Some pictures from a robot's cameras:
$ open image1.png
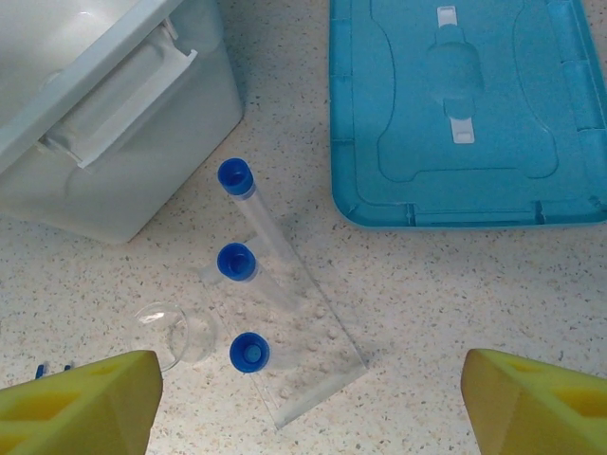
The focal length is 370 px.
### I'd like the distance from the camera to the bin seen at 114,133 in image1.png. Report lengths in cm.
22.3 centimeters

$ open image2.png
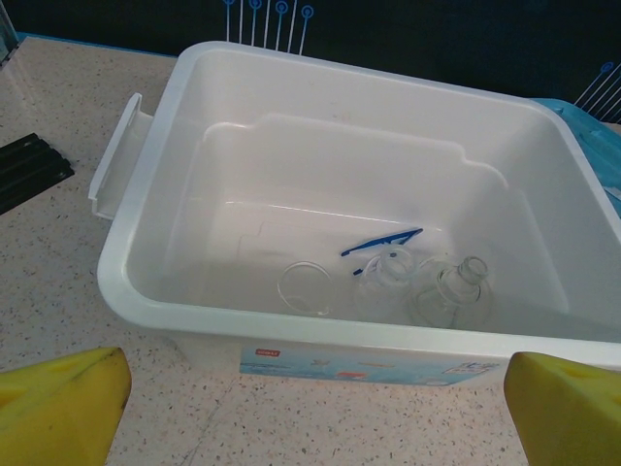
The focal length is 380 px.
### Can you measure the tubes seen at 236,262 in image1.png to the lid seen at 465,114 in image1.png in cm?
28.7 centimeters

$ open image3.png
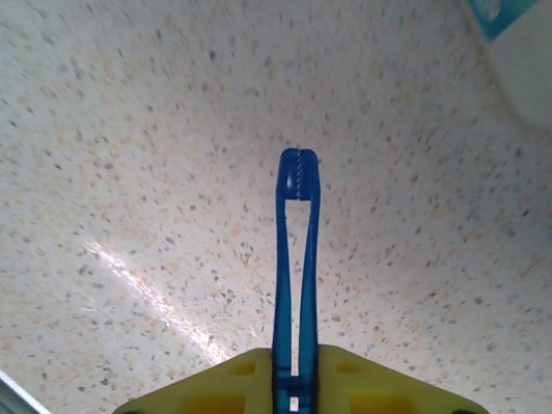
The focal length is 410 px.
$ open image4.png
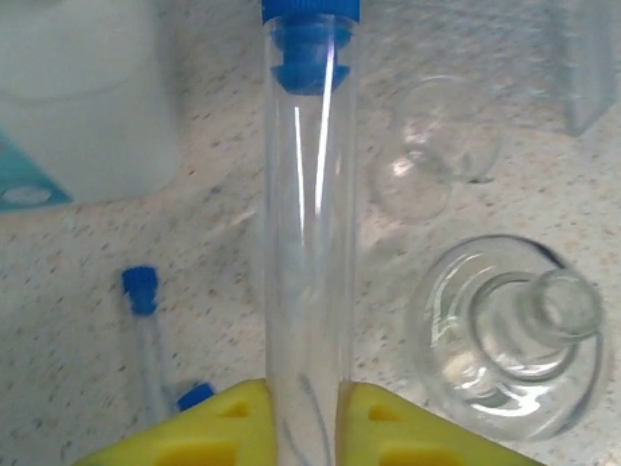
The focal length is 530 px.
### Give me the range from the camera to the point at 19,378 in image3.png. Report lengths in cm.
20.7 centimeters

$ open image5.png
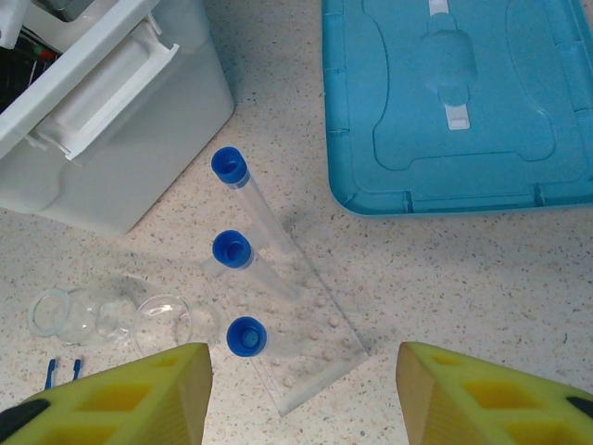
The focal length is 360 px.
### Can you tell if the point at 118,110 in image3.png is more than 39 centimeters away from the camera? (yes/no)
no

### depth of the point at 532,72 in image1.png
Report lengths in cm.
35.4 centimeters

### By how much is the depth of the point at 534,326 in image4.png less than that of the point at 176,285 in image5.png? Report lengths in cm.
16.7 centimeters

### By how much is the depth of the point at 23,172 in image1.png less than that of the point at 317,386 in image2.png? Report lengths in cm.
11.3 centimeters

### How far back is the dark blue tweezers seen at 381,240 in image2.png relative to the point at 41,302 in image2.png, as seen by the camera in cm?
9.7 centimeters

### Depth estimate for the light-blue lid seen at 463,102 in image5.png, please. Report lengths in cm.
33.9 centimeters

